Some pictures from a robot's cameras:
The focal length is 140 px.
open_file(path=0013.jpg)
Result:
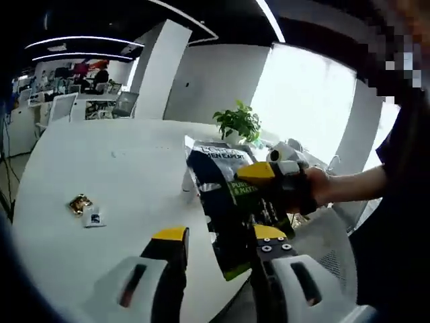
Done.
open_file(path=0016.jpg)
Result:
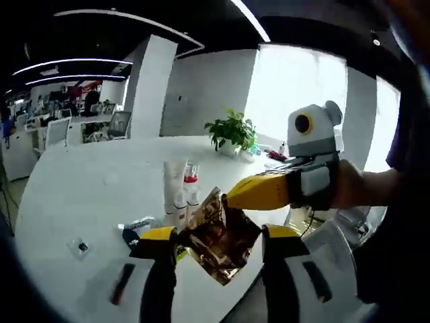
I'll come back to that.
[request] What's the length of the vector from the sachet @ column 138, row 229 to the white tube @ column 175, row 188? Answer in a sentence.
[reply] In the real scene, the sachet @ column 138, row 229 and the white tube @ column 175, row 188 are separated by 15.1 centimeters, point to point.
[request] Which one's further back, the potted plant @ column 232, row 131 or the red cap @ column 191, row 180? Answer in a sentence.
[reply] Of the potted plant @ column 232, row 131 and the red cap @ column 191, row 180, the camera is farther from the potted plant.
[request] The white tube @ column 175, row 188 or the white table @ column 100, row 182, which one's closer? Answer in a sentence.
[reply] Of the white table @ column 100, row 182 and the white tube @ column 175, row 188, the shallower in depth is the white tube.
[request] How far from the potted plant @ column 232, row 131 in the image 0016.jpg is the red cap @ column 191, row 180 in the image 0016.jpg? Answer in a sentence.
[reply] The red cap @ column 191, row 180 in the image 0016.jpg and the potted plant @ column 232, row 131 in the image 0016.jpg sit about 72.5 centimeters from each other.
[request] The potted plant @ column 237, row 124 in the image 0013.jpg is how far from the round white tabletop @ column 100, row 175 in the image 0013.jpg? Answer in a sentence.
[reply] The straight-line distance between the round white tabletop @ column 100, row 175 in the image 0013.jpg and the potted plant @ column 237, row 124 in the image 0013.jpg is 93.4 centimeters.
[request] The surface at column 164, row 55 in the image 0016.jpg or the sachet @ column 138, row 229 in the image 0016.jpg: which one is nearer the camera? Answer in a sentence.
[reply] For the surface at column 164, row 55 in the image 0016.jpg versus the sachet @ column 138, row 229 in the image 0016.jpg, closer to the camera is the sachet @ column 138, row 229 in the image 0016.jpg.
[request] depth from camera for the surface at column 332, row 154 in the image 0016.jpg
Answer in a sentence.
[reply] Measured from the camera, the surface at column 332, row 154 in the image 0016.jpg is 12.2 centimeters away.
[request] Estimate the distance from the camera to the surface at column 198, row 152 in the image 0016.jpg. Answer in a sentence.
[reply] Relative to the camera, the surface at column 198, row 152 in the image 0016.jpg sits at a depth of 100.4 centimeters.
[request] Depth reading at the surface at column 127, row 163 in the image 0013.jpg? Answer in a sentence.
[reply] The surface at column 127, row 163 in the image 0013.jpg is at a depth of 44.0 centimeters.
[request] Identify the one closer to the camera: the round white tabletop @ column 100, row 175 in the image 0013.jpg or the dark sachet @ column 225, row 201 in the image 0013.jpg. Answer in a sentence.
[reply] Between the round white tabletop @ column 100, row 175 in the image 0013.jpg and the dark sachet @ column 225, row 201 in the image 0013.jpg, the lens is nearest to the dark sachet.
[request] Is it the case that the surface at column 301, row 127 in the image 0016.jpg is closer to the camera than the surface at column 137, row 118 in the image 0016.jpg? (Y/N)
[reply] Y
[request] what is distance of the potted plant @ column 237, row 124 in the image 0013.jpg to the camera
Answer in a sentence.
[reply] The potted plant @ column 237, row 124 in the image 0013.jpg sits 104.5 centimeters from the camera.
